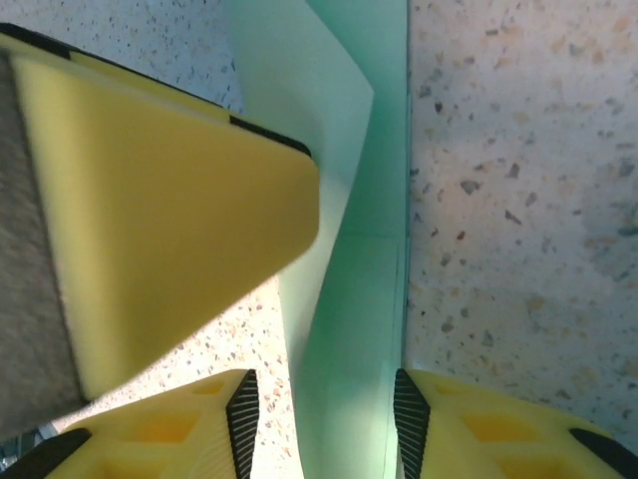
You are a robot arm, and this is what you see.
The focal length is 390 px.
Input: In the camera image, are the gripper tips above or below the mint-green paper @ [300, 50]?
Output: In the camera image, the gripper tips are below the mint-green paper @ [300, 50].
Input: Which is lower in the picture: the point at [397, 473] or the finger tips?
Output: In the picture, the point at [397, 473] appears lower than the finger tips.
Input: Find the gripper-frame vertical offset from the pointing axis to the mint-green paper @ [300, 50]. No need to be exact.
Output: Shift 3 inches up.
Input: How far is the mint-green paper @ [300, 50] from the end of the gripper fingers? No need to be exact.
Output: It's 4 inches.
